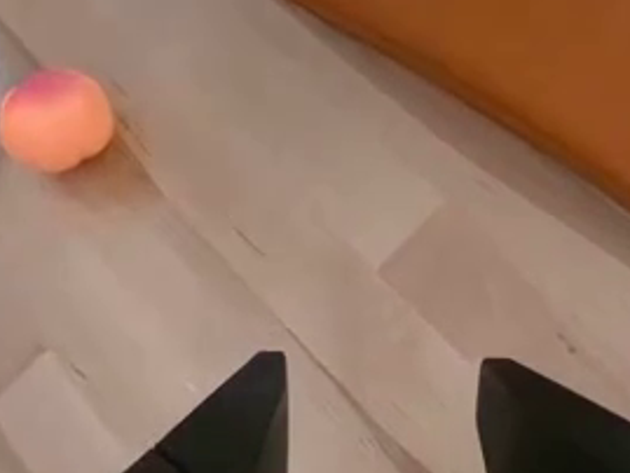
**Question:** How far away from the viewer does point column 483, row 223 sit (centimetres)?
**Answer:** Roughly 34.8 centimeters.

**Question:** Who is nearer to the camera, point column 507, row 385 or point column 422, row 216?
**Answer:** Point column 507, row 385.

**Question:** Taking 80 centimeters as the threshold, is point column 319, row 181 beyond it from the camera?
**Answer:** No.

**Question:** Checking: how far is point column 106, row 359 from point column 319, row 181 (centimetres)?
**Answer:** Roughly 13.3 centimeters.

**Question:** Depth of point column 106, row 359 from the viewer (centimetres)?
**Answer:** Roughly 35.9 centimeters.

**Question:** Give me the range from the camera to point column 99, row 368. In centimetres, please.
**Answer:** Roughly 35.9 centimeters.

